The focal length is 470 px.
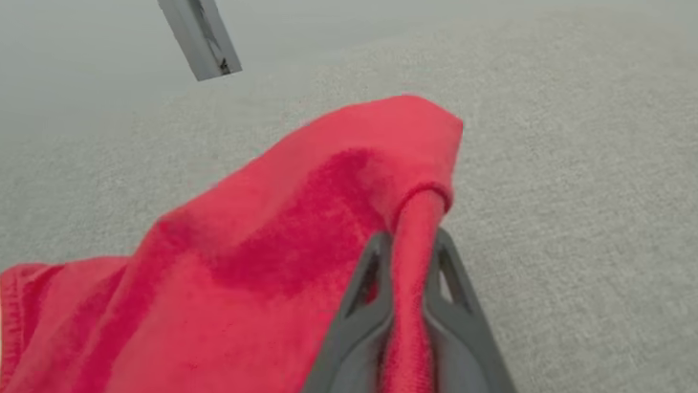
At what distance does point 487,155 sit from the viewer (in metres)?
0.248

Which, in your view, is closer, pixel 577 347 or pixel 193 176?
pixel 577 347

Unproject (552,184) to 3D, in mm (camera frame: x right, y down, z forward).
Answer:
(100, -6, 222)

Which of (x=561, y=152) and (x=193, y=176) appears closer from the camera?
(x=561, y=152)

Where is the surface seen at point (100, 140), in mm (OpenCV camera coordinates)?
(-171, -39, 348)

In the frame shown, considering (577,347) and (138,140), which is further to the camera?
(138,140)

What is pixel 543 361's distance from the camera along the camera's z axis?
160 millimetres

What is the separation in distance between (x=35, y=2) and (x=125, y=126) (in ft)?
1.275

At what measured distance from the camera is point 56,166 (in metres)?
0.329

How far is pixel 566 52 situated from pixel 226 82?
0.859 ft

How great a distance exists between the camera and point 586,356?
0.157 metres

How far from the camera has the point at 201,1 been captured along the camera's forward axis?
647mm

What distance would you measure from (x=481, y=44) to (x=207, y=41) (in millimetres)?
455

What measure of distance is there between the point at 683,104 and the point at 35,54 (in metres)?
0.731

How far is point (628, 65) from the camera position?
11.71 inches

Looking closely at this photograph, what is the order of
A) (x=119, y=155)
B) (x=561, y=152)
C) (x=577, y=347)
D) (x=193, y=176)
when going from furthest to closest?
(x=119, y=155) → (x=193, y=176) → (x=561, y=152) → (x=577, y=347)

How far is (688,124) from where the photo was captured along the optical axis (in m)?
0.239

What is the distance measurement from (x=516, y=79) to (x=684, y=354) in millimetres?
203

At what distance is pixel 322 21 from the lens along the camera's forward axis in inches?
26.60

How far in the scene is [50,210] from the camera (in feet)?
0.938

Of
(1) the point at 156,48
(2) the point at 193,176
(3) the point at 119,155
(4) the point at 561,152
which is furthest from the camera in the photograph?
(1) the point at 156,48

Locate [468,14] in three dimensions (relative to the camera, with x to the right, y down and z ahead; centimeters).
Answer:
(17.6, -26.8, 68.2)

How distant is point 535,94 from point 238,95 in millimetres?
214
